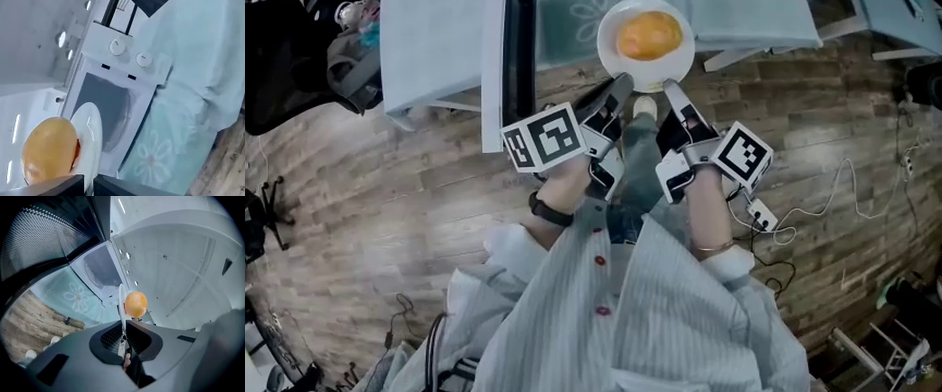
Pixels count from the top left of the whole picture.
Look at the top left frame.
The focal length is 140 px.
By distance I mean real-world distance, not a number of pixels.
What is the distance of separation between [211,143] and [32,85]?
348.5 cm

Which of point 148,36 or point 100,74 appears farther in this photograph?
point 148,36

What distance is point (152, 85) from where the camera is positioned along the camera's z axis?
1.356ft

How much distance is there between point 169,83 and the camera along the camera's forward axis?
386 mm

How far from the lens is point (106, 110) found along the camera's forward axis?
16.12 inches

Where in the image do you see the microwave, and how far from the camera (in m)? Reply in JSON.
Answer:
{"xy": [108, 103], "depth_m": 0.405}

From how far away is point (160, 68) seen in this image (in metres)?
0.378

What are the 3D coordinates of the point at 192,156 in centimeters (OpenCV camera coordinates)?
(15.5, 12.3, 27.5)

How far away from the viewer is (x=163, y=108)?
375 mm

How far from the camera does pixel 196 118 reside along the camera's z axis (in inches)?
10.46

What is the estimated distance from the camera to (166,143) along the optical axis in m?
0.312

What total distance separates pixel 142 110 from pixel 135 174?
19.2 centimetres

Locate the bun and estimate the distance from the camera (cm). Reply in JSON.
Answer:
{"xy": [50, 147], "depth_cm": 12.7}

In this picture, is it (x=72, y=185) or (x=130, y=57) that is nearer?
(x=72, y=185)

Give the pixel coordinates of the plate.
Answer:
(89,133)

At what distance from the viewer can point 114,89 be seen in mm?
399

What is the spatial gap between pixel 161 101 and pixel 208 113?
0.466 feet

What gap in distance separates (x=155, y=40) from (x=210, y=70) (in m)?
0.378

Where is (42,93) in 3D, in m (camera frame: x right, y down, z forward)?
(-3.023, -0.212, 4.663)

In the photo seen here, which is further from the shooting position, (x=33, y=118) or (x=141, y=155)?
(x=33, y=118)
